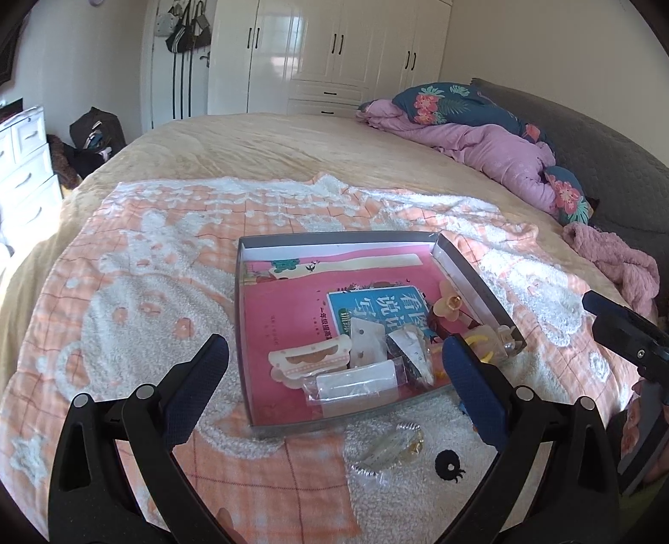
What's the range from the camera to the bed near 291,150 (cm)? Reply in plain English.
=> I'd estimate 76.3 centimeters.
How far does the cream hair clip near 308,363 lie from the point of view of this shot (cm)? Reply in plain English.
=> The depth is 21.3 centimeters.
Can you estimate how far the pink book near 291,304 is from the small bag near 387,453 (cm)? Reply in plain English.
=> Looks like 18.3 centimeters.
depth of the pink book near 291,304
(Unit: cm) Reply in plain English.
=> I'd estimate 28.8 centimeters.
